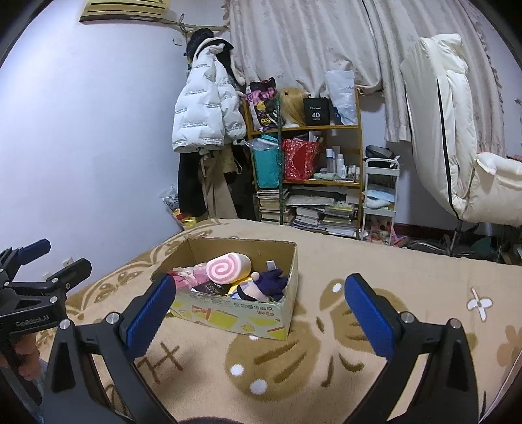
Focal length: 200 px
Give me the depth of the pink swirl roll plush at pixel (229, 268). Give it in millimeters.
358
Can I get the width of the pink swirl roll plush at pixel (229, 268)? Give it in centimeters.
5.2
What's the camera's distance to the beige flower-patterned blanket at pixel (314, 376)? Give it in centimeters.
22.1
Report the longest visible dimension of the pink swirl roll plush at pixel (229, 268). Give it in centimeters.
8.7
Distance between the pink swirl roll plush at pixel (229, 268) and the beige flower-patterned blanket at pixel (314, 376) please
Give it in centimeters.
24.0
